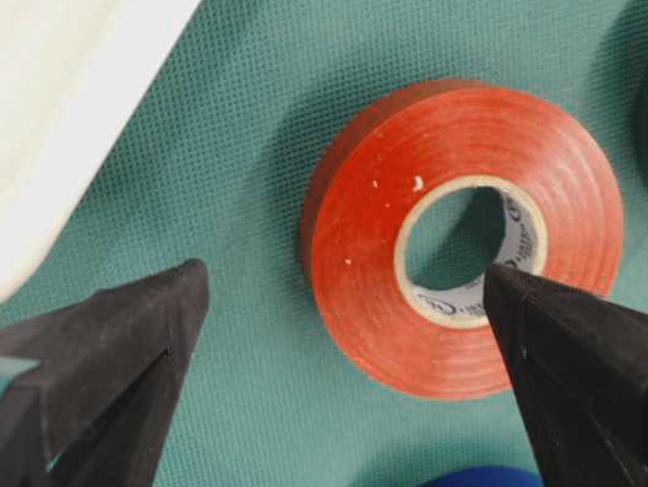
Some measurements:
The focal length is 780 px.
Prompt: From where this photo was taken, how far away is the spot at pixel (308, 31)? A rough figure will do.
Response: 7 in

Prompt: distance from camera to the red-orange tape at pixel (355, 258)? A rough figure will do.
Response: 7 in

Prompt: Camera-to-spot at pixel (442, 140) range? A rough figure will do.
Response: 7 in

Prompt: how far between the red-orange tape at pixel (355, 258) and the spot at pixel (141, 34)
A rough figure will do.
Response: 3 in

